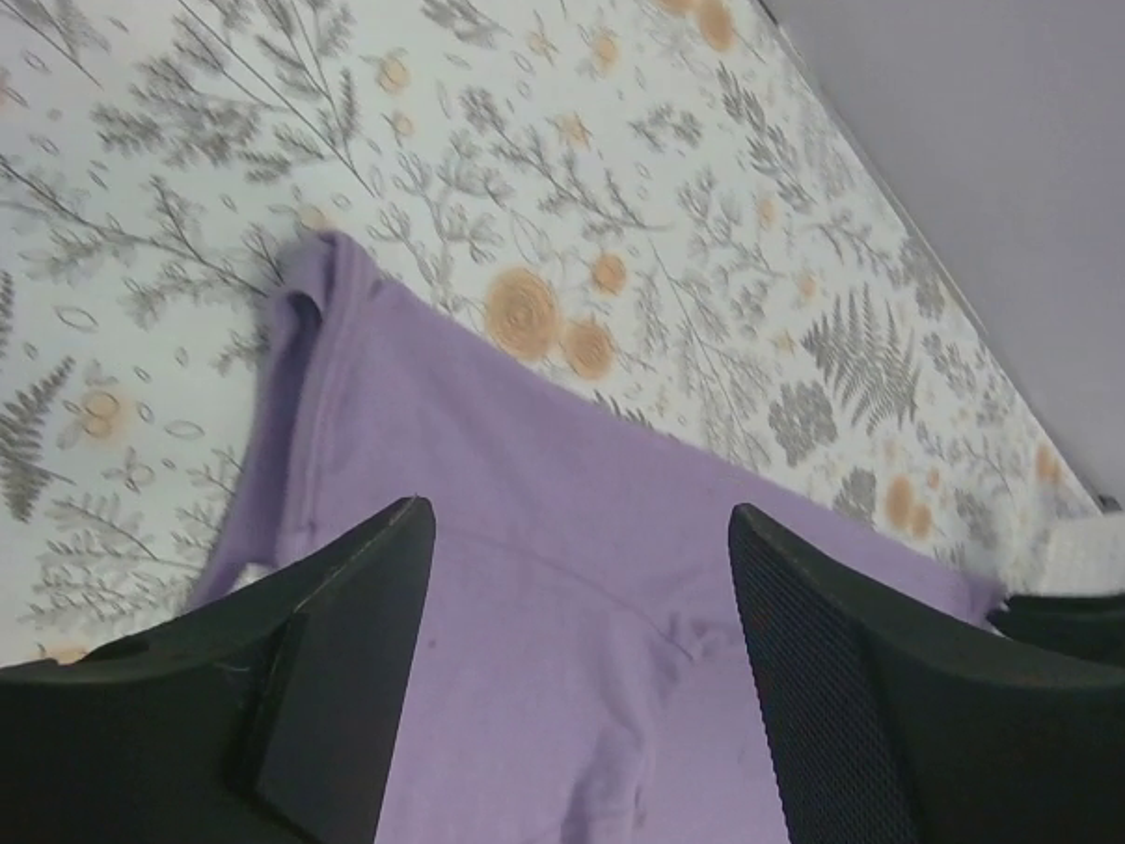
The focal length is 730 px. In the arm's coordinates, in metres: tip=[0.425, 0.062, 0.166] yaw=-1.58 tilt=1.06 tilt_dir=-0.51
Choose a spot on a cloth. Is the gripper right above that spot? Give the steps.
Cloth: at (582, 602)
Spot straight below the gripper: (308, 474)
Error right in the picture ~ 0.130 m
Error up in the picture ~ -0.067 m
Picture right, in the arm's axes = (cos(yaw), sin(yaw)) = (cos(-1.58), sin(-1.58)) = (-0.009, -1.000)
Picture up, in the arm's axes = (-sin(yaw), cos(yaw)) = (1.000, -0.009)
Move = error right * picture right + error up * picture up = 0.130 * (-0.009, -1.000) + (-0.067) * (1.000, -0.009) = (-0.068, -0.129) m
Goal = tip + move = (0.425, 0.062) + (-0.068, -0.129) = (0.357, -0.067) m
Distance to move = sqrt((-0.068)**2 + (-0.129)**2) = 0.146 m
Lined up (within 0.02 m)? 0.146 >= 0.02, so no
